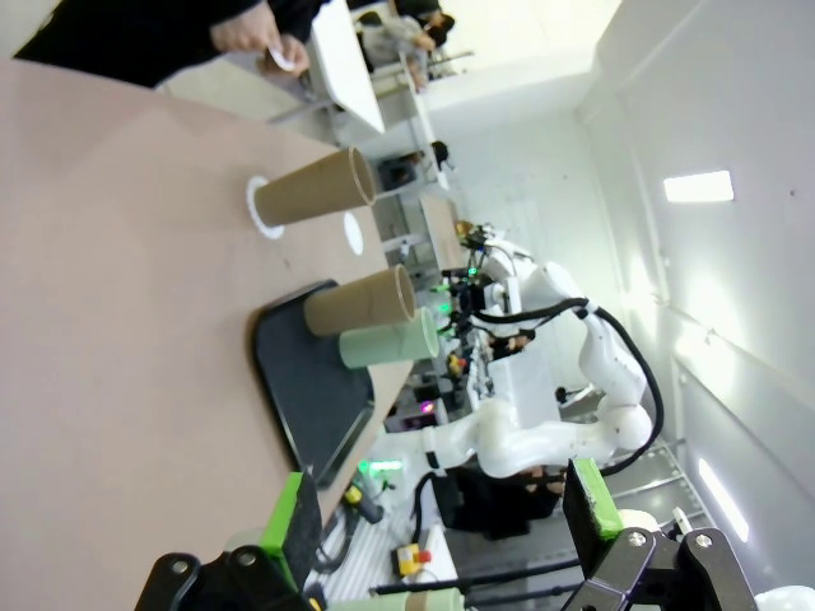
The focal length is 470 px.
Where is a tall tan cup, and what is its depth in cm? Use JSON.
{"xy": [338, 183], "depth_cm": 59.0}
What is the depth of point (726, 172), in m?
2.215
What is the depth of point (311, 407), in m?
0.655
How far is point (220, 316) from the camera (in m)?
0.503
